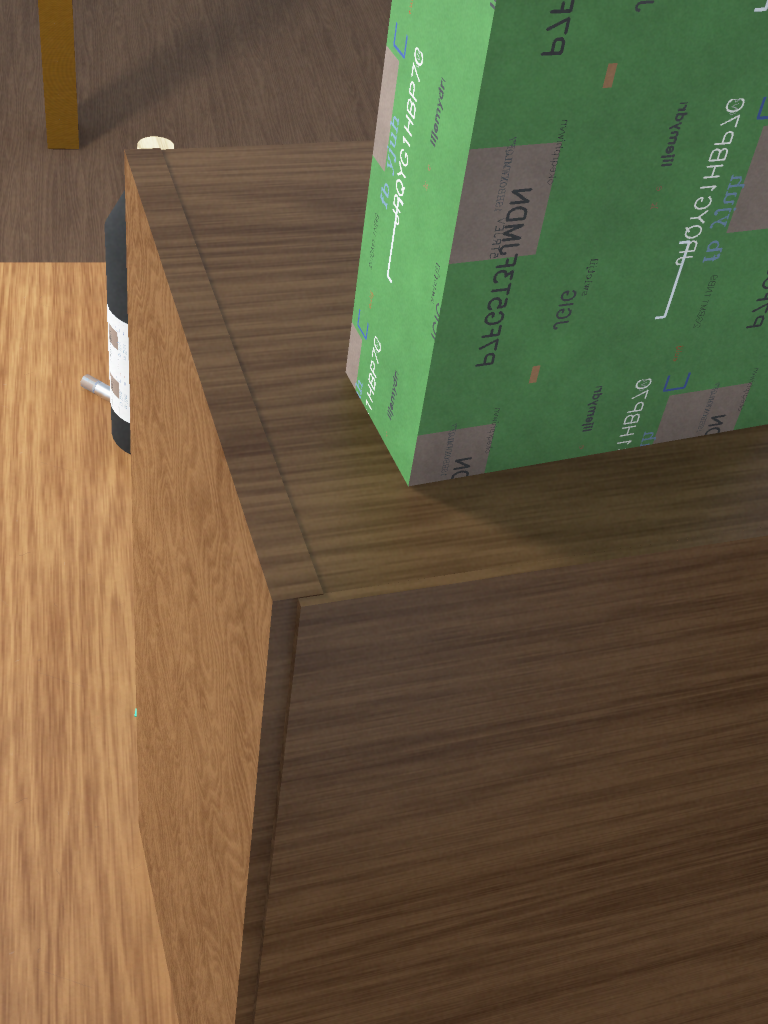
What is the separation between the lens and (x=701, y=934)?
2.257 feet

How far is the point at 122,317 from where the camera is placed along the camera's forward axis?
3.751 ft

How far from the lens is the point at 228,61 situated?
3348 millimetres

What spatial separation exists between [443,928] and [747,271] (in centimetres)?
32.7

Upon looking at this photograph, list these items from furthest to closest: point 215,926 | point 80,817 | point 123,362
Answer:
point 123,362
point 80,817
point 215,926

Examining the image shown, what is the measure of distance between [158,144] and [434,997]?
0.727 meters

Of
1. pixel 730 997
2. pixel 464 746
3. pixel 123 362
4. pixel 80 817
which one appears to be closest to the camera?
pixel 464 746

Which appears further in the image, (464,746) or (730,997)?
(730,997)

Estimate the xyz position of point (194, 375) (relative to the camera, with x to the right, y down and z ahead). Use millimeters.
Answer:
(-70, -51, 479)

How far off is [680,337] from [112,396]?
867 mm

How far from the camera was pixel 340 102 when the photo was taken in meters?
3.258

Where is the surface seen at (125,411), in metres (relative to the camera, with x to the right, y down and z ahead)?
(-0.244, -0.095, 1.217)

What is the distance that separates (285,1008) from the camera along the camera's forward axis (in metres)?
0.595

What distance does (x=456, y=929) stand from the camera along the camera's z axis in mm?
592

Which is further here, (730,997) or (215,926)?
(730,997)

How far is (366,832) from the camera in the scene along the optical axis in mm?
505

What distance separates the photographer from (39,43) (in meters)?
3.294

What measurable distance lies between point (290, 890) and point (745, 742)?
0.661 feet

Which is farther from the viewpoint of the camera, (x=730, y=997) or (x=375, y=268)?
(x=730, y=997)

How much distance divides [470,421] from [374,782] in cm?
14.5

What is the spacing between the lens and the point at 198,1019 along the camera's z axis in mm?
743

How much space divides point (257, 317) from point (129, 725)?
59.9 centimetres

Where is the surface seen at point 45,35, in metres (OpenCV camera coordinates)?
(-0.720, -1.013, 2.740)
